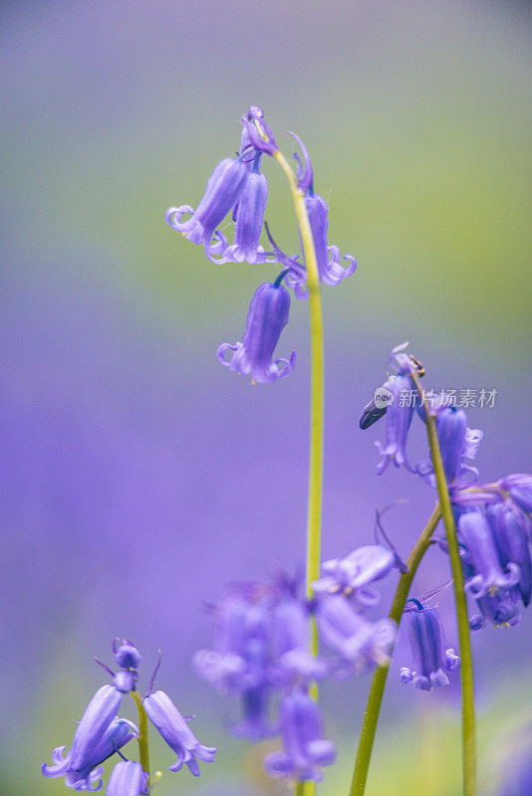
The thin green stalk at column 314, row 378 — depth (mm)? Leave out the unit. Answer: 194
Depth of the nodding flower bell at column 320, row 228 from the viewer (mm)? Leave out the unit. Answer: 207
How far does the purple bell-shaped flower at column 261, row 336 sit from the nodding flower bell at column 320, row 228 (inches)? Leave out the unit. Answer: 0.8
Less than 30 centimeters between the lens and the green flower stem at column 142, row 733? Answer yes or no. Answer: Yes.
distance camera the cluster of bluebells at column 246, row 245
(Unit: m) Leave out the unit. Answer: 0.215
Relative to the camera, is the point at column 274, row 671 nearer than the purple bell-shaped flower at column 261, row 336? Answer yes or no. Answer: Yes.
